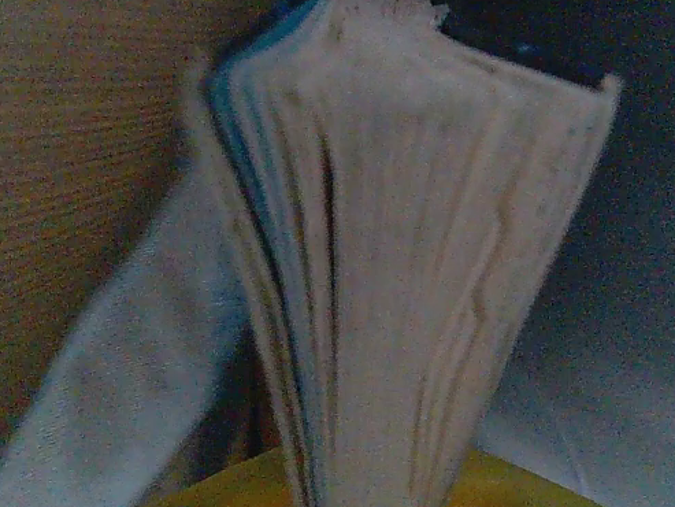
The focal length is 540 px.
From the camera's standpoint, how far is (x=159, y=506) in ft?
0.224

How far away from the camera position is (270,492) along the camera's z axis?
0.072 meters

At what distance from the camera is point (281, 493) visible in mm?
71

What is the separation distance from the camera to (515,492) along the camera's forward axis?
68 mm

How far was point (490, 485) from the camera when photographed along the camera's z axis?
7.0cm

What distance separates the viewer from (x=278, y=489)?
7.2cm

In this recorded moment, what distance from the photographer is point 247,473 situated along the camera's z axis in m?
0.076

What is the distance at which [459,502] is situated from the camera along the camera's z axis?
69 mm

